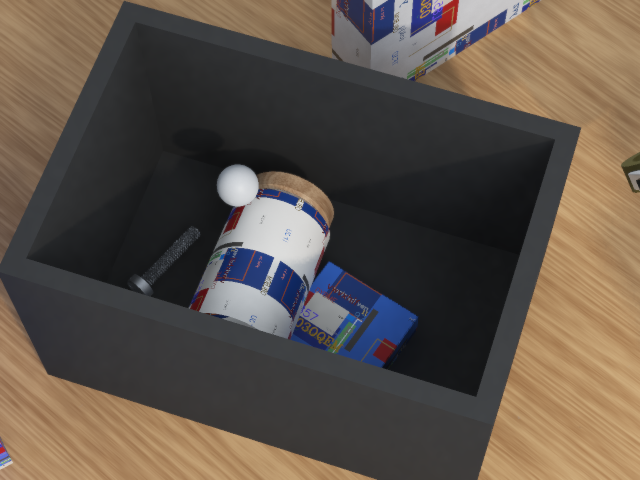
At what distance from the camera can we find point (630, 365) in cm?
103.1

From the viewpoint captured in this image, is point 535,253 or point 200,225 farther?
point 200,225

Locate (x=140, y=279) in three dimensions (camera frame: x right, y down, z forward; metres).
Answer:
(-0.124, 0.027, 1.040)

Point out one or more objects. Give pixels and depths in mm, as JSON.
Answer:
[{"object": "ball", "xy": [237, 185], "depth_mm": 985}, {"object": "jar", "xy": [267, 256], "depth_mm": 974}]

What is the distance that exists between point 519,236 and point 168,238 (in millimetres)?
248

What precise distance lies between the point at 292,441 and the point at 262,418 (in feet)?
0.112

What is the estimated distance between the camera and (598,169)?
1.098 m

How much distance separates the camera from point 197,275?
106.1 centimetres

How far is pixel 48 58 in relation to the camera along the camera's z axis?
114.5cm

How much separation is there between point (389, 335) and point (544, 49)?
27.5 centimetres

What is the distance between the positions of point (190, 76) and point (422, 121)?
160 mm

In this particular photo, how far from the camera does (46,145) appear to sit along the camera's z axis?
111.2 cm

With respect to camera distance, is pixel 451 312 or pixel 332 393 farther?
pixel 451 312

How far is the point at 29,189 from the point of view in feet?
3.596

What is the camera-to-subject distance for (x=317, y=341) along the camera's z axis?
1.011 m

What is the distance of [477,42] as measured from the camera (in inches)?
45.14

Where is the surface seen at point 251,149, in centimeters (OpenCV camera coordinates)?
(-4.8, -6.3, 105.7)

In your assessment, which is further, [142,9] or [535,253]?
[142,9]
